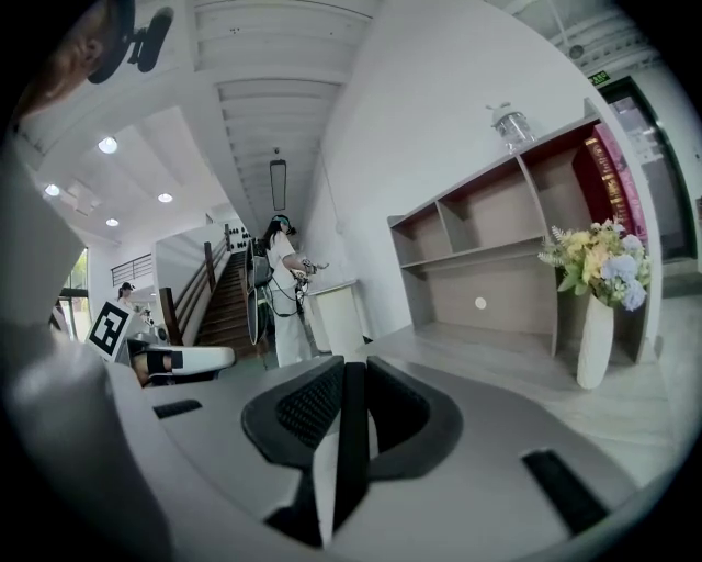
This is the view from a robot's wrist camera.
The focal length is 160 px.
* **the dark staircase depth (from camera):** 2.97 m
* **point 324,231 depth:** 2.39 m
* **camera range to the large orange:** not in this picture
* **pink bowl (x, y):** not in the image
